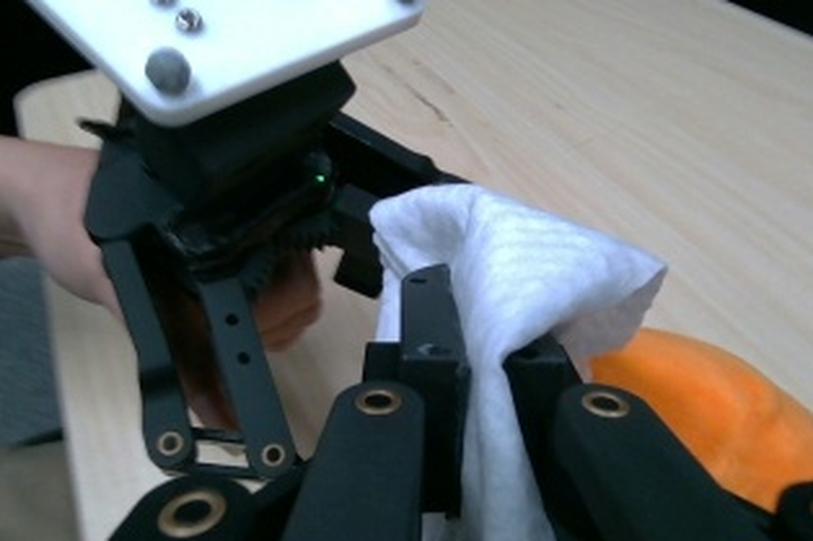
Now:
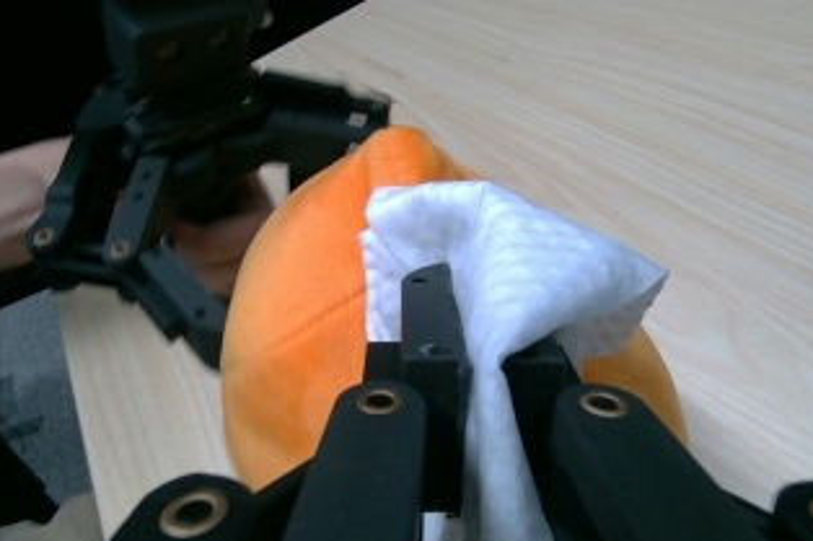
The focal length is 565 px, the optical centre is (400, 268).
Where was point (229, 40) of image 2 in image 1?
moved
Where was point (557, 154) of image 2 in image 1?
[608, 225]
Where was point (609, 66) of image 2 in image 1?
[664, 146]
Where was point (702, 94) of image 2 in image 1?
[751, 203]
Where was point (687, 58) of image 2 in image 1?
[739, 161]
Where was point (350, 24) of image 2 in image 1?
hidden
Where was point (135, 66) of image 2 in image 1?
moved
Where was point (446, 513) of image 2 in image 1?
moved
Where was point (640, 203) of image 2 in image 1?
[686, 301]
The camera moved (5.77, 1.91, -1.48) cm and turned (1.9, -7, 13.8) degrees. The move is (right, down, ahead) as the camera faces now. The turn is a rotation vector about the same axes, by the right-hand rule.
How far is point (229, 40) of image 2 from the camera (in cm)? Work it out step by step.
In image 1: it moved, so can't triangulate
Depth ≈ 20.6 cm
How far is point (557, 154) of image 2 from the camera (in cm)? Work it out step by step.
In image 1: (608, 225)
Lens distortion: small
Without the rotation = (608, 225) rotated by (-1.9, 7, -13.8) degrees = (674, 183)
Disparity in x = 674 - 557 = 117 px
Pixels from centre = 674 - 400 = 274 px
Depth = (focal length · move right - pixels from centre · move ahead) / disparity = (565 · 5.77 - 274 · (-1.48)) / 117 = (3260.05 - (-405.52)) / 117 = 3665.57 / 117 = 31.3 cm
